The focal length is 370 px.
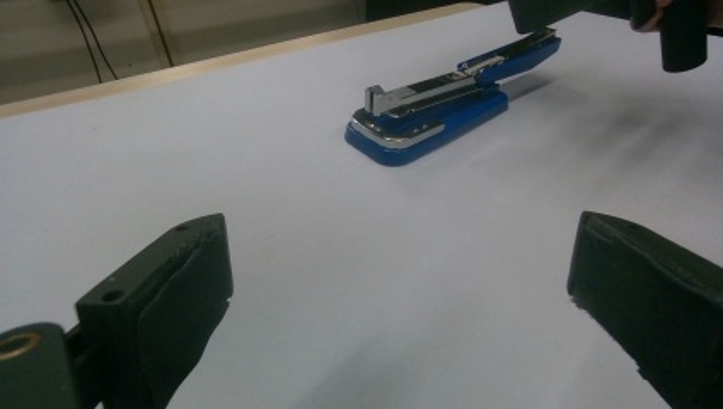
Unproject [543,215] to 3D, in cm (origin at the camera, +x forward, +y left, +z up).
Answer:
(20.4, -10.0, -0.6)

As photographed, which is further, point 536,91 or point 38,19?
point 38,19

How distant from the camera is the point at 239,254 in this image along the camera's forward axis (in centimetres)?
18.3

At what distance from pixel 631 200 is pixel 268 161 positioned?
0.729 ft

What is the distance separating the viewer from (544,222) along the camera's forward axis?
0.200 meters

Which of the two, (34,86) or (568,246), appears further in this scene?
(34,86)

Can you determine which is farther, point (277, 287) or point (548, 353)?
point (277, 287)

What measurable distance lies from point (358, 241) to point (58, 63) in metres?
1.326

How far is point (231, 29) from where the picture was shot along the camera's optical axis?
137.7 centimetres

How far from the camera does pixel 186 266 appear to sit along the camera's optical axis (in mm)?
71

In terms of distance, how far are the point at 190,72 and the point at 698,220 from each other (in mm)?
462

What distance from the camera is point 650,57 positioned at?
1.275ft

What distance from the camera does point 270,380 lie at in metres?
0.137

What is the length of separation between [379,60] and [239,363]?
323 millimetres

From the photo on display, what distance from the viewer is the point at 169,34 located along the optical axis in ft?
4.121

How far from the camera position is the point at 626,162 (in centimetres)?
24.2

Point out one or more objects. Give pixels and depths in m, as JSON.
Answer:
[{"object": "stapler", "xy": [430, 106], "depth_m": 0.253}]

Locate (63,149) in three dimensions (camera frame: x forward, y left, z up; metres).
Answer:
(0.256, 0.208, 0.039)
